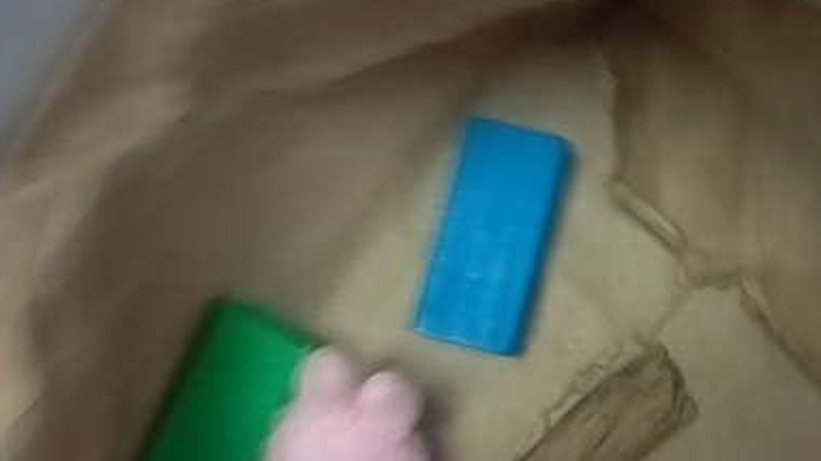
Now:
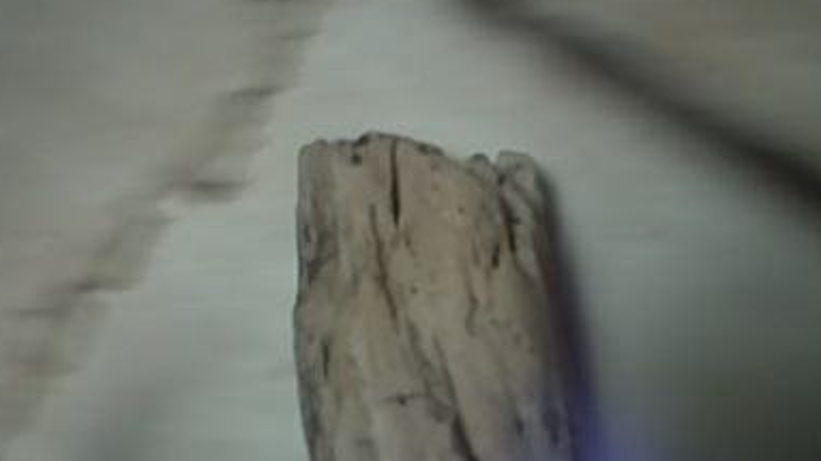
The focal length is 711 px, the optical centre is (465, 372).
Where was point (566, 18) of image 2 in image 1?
[781, 320]
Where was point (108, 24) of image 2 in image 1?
[621, 271]
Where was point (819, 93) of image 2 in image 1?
out of view
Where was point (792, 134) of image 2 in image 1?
out of view
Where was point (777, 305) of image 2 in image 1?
out of view
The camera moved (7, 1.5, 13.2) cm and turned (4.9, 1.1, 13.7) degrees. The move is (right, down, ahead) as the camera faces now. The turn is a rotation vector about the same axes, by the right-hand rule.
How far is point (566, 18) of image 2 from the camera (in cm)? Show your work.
Match in image 1: (781, 320)
Lens distortion: small
Corrected for the turn = (781, 320) rotated by (-4.9, -1.1, -13.7) degrees = (749, 310)
Shift in y = 310 - 18 = 292 px
Pixels from centre = 310 - 372 = -62 px
Depth = (focal length * move down - pixels from centre * move ahead) / shift = (711 * 1.5 - (-62) * 13.2) / 292 = (1066.5 - (-818.4)) / 292 = 1884.9 / 292 = 6.5 cm
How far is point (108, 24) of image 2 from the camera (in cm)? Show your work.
Match in image 1: (621, 271)
Lens distortion: too large to triangulate
Depth ~ 6.9 cm
